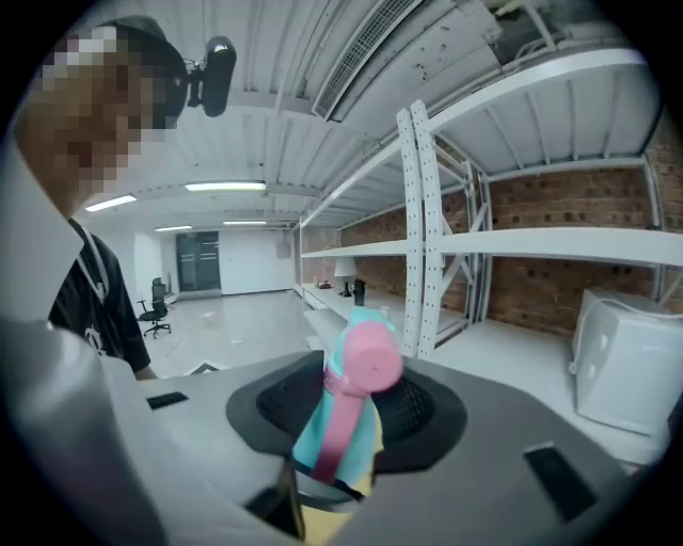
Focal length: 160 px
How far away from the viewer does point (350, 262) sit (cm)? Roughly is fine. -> Estimated at 148 cm.
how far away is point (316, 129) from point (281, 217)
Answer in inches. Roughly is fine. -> About 153 in, straight-line.
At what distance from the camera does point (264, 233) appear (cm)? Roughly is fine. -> 611 cm, roughly.
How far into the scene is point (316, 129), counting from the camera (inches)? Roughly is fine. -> 60 in from the camera.
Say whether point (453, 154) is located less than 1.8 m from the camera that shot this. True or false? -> true
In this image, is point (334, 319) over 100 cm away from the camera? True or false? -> true
